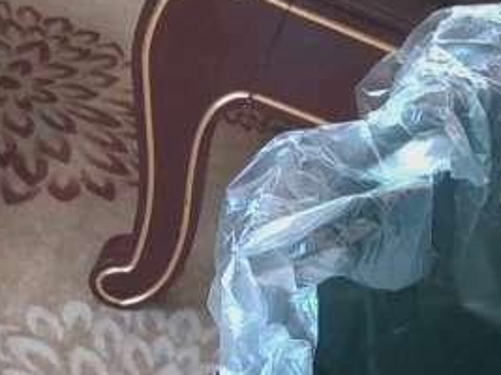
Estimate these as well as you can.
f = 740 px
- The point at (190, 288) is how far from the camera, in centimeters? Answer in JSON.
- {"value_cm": 90.0}
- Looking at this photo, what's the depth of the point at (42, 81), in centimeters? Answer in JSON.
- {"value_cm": 115.2}
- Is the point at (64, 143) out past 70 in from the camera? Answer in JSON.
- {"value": false}
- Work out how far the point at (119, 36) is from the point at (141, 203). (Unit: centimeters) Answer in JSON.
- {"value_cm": 68.9}
